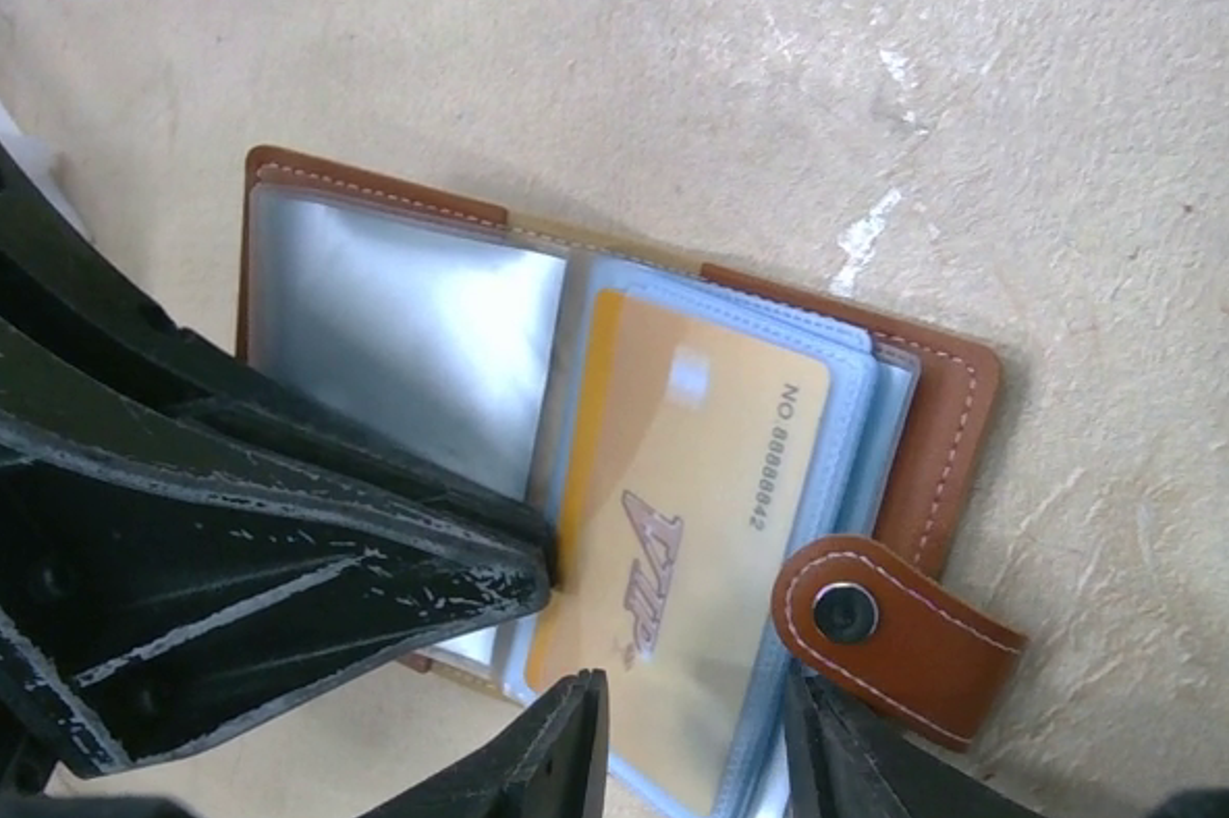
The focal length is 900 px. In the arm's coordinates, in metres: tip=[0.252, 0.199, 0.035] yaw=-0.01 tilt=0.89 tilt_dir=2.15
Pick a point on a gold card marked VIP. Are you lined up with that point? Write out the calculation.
Gold card marked VIP: pixel (702, 401)
Where the gripper would land if lowered straight down: (733, 641)
Gap right in the picture ≈ -0.005 m
Gap up in the picture ≈ 0.042 m
Picture right, in the arm's axes = (cos(yaw), sin(yaw)) = (cos(-0.01), sin(-0.01)) = (1.000, -0.010)
Picture up, in the arm's axes = (-sin(yaw), cos(yaw)) = (0.010, 1.000)
Move = gap right · picture right + gap up · picture up = -0.005 · (1.000, -0.010) + 0.042 · (0.010, 1.000) = (-0.005, 0.042) m
New position = tip + move = (0.252, 0.199) + (-0.005, 0.042) = (0.247, 0.241) m
Distance to move = √((-0.005)² + 0.042²) = 0.042 m
Lined up (within 0.02 m)? 0.042 ≥ 0.02, so no
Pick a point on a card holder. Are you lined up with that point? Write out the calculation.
Card holder: pixel (935, 682)
Where the gripper would land if lowered straight down: (733, 641)
Gap right in the picture ≈ 0.035 m
Gap up in the picture ≈ -0.002 m
Picture right, in the arm's axes = (cos(yaw), sin(yaw)) = (cos(-0.01), sin(-0.01)) = (1.000, -0.010)
Picture up, in the arm's axes = (-sin(yaw), cos(yaw)) = (0.010, 1.000)
Move = gap right · picture right + gap up · picture up = 0.035 · (1.000, -0.010) + (-0.002) · (0.010, 1.000) = (0.035, -0.002) m
New position = tip + move = (0.252, 0.199) + (0.035, -0.002) = (0.287, 0.197) m
Distance to move = √(0.035² + (-0.002)²) = 0.035 m
Lined up (within 0.02 m)? 0.035 ≥ 0.02, so no
